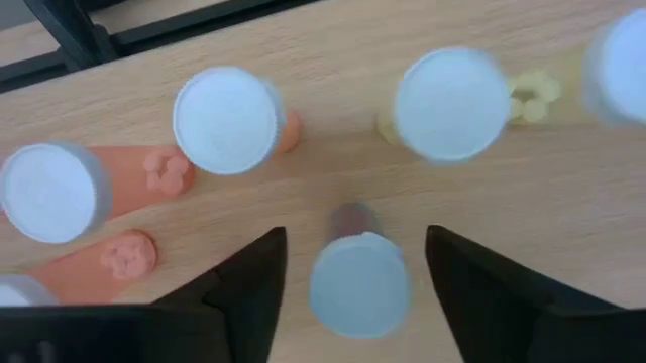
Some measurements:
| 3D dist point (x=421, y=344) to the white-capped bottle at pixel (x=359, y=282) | 91 millimeters |
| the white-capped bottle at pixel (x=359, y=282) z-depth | 83 millimeters |
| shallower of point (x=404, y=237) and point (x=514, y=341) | point (x=514, y=341) |
